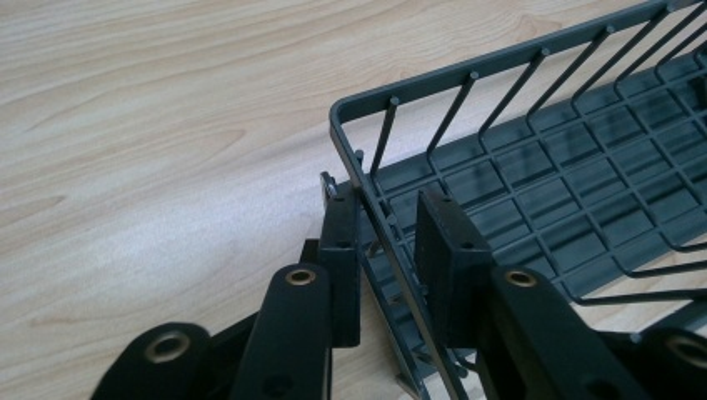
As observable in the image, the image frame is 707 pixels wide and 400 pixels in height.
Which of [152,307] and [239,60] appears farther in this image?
[239,60]

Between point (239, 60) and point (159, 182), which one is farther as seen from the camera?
point (239, 60)

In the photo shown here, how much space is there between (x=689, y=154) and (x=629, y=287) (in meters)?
0.100

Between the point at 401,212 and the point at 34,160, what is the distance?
201mm

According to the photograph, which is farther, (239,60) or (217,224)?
(239,60)

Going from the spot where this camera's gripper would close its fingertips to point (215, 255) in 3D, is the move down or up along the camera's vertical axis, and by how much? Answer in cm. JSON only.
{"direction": "down", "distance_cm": 2.1}

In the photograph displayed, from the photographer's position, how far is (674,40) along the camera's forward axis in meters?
0.262

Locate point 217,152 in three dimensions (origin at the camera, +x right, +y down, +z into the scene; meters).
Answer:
(-0.077, -0.027, 0.205)

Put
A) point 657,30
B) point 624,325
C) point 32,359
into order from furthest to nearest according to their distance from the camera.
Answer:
point 657,30, point 624,325, point 32,359

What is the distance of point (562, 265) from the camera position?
0.648 feet

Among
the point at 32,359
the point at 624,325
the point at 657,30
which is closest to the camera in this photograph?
the point at 32,359

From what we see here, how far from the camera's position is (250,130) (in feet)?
0.691

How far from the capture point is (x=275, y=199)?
0.198 m

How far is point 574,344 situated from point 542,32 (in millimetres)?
261

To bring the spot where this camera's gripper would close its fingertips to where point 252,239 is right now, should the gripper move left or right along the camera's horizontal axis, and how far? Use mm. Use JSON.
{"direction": "left", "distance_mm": 63}

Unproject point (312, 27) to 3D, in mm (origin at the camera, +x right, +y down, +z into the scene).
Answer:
(-27, -114, 238)

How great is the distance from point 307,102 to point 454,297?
0.170m

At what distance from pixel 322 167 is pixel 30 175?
0.510 ft

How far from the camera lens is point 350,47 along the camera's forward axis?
0.772ft

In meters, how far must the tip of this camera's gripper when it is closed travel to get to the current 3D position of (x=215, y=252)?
0.111

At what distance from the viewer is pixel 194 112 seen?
21.1cm

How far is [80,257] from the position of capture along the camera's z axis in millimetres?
180

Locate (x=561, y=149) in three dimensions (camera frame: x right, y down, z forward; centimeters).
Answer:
(12.6, -3.1, 21.8)

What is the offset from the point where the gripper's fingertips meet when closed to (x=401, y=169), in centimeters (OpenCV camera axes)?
(1.7, -2.5, 9.3)

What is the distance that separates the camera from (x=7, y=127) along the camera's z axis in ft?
0.654

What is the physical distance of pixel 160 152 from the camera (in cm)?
20.2

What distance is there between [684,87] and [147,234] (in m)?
0.343
